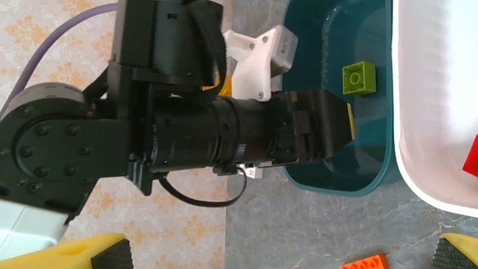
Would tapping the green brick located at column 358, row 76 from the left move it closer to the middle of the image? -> no
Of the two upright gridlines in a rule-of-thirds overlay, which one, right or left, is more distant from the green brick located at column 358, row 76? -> left
